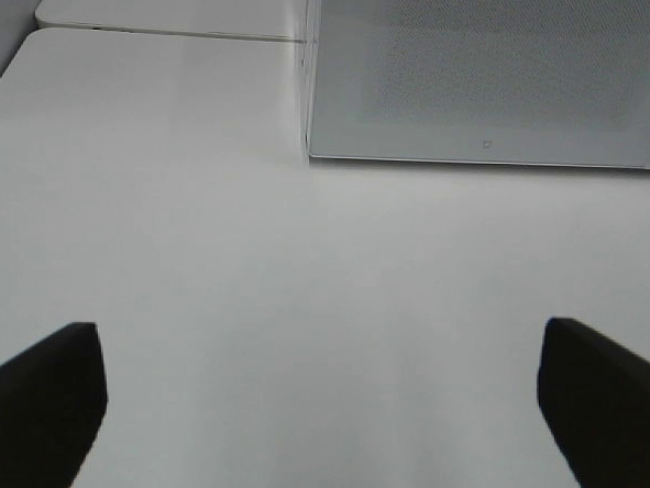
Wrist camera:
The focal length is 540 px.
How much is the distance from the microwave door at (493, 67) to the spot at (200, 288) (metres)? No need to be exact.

0.29 m

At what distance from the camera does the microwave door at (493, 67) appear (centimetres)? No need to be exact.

42 cm

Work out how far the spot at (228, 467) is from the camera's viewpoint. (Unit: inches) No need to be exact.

13 in

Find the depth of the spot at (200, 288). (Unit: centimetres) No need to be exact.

42 cm

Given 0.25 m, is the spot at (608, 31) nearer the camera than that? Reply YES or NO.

NO

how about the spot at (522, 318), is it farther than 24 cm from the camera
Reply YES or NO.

YES

